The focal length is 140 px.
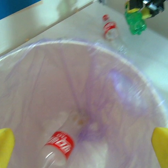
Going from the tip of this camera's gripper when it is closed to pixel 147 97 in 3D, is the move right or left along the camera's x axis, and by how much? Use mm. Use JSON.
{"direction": "right", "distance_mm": 85}

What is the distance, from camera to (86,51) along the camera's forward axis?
0.225 metres

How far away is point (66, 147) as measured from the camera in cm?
30.6

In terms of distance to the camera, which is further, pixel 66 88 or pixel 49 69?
pixel 66 88

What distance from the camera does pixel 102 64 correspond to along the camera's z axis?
22.6 cm

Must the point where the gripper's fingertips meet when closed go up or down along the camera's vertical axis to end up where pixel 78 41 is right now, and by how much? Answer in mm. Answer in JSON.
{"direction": "up", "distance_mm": 104}

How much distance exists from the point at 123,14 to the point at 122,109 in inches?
29.50

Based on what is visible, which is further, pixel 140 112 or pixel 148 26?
pixel 148 26

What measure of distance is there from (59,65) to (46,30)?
1.607ft

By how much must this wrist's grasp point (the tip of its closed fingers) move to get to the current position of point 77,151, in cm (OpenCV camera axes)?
(-1.9, 16.4, 31.1)

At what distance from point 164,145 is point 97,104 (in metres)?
0.253

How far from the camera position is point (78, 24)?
70.0 cm

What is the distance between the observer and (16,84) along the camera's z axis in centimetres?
24.0

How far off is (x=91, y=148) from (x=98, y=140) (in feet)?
0.097

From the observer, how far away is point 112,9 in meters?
0.776

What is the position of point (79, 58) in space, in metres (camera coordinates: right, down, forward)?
(-0.008, -0.045, 0.243)

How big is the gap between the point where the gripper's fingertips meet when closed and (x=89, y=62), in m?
0.164

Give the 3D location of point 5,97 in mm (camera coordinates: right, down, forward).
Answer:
(-137, 23, 234)

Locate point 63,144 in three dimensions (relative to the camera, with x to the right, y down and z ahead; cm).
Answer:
(-4.6, 13.6, 30.5)

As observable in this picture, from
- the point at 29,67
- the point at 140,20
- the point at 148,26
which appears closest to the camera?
the point at 29,67

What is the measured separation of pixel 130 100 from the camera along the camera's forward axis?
0.212 metres

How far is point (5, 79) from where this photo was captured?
0.215m

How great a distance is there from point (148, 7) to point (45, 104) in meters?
0.473

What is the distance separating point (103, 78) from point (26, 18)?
51.6 cm

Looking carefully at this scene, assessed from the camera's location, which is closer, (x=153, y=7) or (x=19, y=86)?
(x=19, y=86)

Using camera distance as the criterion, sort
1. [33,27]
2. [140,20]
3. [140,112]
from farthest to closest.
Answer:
[33,27]
[140,20]
[140,112]

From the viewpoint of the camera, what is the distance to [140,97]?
19.4 centimetres
